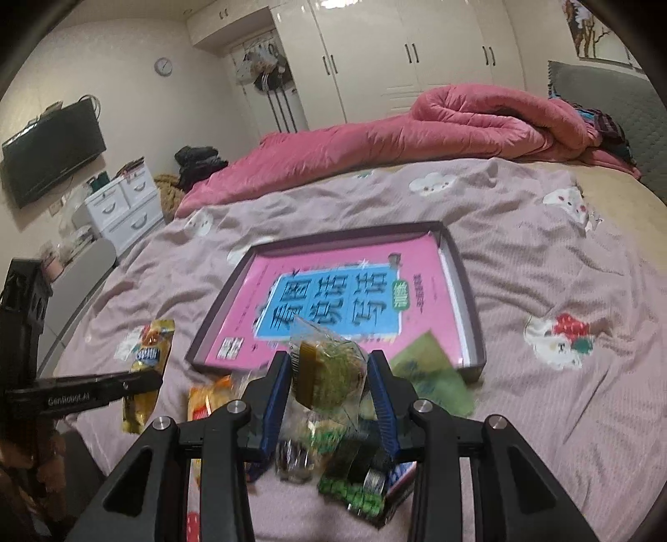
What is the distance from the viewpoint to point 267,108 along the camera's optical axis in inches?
103.25

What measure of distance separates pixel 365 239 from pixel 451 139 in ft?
1.679

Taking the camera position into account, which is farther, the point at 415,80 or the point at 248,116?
the point at 248,116

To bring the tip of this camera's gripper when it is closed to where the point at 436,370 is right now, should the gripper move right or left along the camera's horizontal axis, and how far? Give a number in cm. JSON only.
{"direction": "right", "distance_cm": 7.7}

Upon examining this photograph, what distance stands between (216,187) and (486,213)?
0.762 metres

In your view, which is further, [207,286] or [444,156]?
[444,156]

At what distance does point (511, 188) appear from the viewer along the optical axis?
373 mm

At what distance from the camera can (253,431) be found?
0.220ft

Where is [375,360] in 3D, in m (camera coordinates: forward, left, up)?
(0.105, -0.019, -0.029)

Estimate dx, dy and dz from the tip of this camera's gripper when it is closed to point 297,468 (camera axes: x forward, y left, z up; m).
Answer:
(0.029, 0.026, -0.097)

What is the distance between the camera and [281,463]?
0.164 meters

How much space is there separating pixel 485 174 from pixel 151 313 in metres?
0.683

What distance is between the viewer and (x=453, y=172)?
17.06 inches

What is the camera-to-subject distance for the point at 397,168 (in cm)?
63.3

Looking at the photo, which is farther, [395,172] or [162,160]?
[162,160]

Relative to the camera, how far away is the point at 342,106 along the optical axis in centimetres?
205.8

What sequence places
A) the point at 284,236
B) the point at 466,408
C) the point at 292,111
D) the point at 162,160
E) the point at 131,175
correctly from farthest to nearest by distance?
the point at 292,111 > the point at 162,160 > the point at 131,175 > the point at 284,236 > the point at 466,408

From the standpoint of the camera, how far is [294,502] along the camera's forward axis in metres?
0.147

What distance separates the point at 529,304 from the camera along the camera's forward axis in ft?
0.714

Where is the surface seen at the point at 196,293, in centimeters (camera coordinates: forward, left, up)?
(37.8, 21.8, -0.2)

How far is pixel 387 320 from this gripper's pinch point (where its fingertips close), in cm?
14.5

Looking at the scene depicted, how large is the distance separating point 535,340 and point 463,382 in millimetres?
112

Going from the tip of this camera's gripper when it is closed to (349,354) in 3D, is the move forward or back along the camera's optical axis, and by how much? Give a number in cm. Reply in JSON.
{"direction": "back", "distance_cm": 2.0}

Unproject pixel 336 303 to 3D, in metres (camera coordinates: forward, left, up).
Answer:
(0.299, -0.007, -0.013)

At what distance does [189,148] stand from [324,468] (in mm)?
2529

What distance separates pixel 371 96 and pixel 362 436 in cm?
268.9

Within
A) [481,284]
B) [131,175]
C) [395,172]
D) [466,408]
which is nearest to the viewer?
[466,408]
